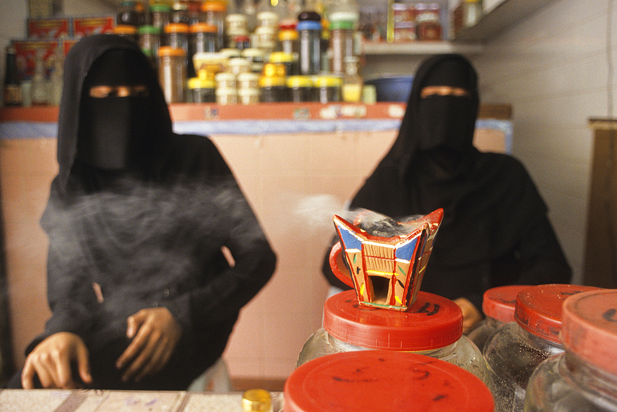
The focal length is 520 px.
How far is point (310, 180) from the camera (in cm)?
156.0
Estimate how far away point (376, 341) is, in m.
0.468
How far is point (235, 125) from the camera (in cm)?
151.7
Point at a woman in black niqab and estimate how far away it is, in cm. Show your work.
Location: (138, 234)
Edge pixels: (121, 37), (150, 389)
Span in pixels = √((150 - 121)² + (389 - 37)²) = 353 px
Real span ≈ 69.1 cm
Depth = focal length · real span / span in pixels = 520 · 69.1 / 353 = 101.8 cm
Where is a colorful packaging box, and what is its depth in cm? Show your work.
Location: (33, 53)
Edge pixels: (16, 63), (60, 42)
Span in pixels = √((60 - 16)² + (63 - 42)²) = 49 px
Real span ≈ 14.0 cm
Depth = focal length · real span / span in pixels = 520 · 14.0 / 49 = 148.6 cm
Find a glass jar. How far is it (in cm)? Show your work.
Location: (395, 331)
Edge pixels: (323, 325), (479, 349)
Span in pixels = √((479 - 323)² + (349 - 325)²) = 158 px
Real span ≈ 14.7 cm
Depth = focal length · real span / span in pixels = 520 · 14.7 / 158 = 48.4 cm
